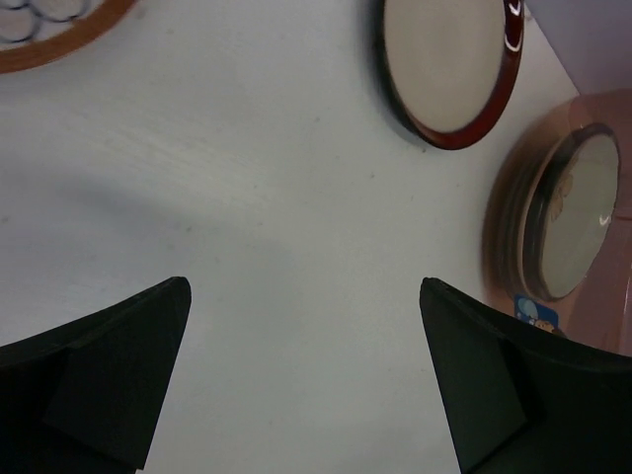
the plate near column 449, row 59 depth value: 37 cm
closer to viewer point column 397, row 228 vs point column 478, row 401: Point column 478, row 401
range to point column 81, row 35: 18 cm
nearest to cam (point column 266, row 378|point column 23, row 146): Point column 23, row 146
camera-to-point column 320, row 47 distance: 29 cm
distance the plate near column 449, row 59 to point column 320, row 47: 15 cm
